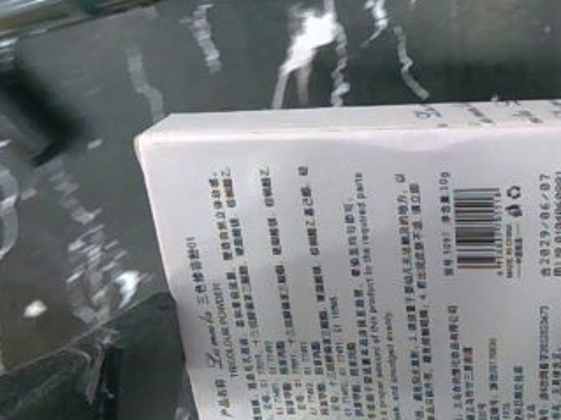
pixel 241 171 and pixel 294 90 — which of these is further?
pixel 294 90

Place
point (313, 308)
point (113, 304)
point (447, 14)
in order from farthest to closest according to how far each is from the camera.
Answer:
point (113, 304), point (447, 14), point (313, 308)

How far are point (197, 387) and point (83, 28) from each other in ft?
0.387

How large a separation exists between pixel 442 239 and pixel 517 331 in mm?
22

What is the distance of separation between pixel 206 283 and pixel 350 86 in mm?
83

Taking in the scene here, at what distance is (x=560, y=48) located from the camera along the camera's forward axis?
0.182 m

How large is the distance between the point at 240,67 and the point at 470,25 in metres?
0.064

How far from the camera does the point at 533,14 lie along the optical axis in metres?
0.182

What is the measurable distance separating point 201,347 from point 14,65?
126 millimetres

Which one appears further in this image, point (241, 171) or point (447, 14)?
point (447, 14)

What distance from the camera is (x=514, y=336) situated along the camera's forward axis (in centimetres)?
13.0

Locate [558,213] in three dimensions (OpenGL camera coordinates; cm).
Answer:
(4.6, -0.1, -12.0)

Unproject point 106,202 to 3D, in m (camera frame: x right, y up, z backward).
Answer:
(-0.051, 0.002, -0.243)

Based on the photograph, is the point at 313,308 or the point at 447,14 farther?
the point at 447,14

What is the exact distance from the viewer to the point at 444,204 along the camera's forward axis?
0.125m

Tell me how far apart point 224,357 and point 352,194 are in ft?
0.143

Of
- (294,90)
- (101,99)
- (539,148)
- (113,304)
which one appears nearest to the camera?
(539,148)

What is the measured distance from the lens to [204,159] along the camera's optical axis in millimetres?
135

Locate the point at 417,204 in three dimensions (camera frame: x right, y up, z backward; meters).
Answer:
(0.023, 0.001, -0.127)

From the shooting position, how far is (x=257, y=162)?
13.3 centimetres

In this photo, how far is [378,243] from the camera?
0.431ft

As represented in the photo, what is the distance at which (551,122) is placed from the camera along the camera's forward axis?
0.383 feet

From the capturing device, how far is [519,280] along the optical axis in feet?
0.414
